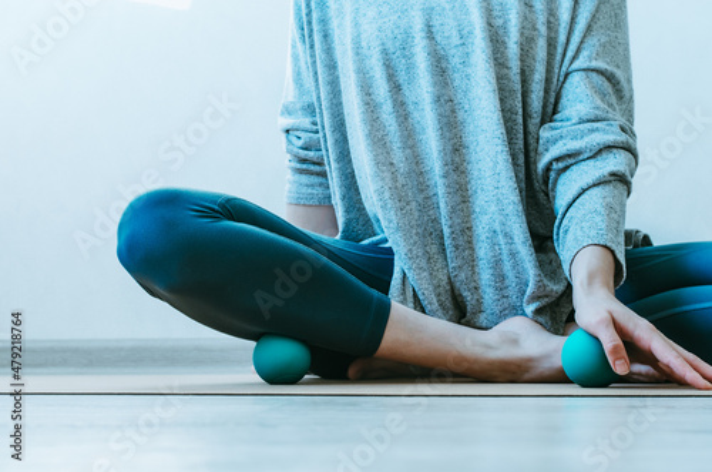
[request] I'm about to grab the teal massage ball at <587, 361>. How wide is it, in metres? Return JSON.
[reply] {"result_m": 0.06}
